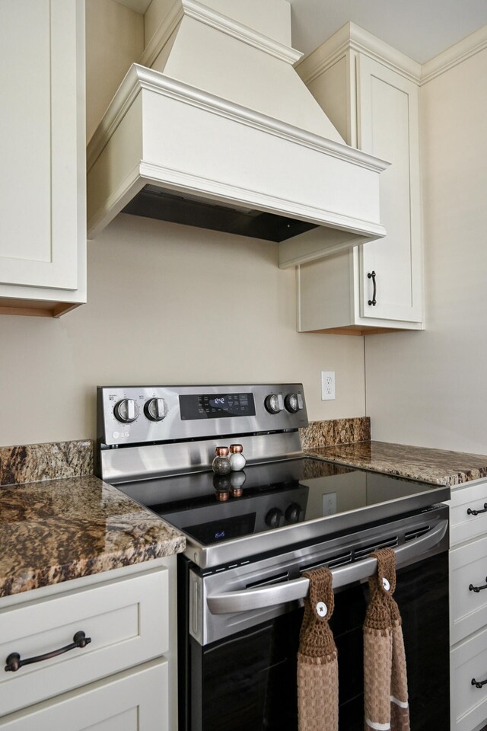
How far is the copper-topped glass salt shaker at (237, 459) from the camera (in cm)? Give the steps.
Edges: (235, 444), (239, 471)
Real size ≈ 9.1 cm
Apparent size = √((239 - 235)² + (471 - 444)²) = 27 px
Focal length ≈ 460 px
Depth = focal length × real size / apparent size = 460 × 9.1 / 27 = 155.0 cm
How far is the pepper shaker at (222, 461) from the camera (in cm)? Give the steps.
Edges: (221, 446), (221, 475)
Real size ≈ 9.2 cm
Apparent size = 475 - 446 = 29 px
Depth = focal length × real size / apparent size = 460 × 9.2 / 29 = 145.9 cm
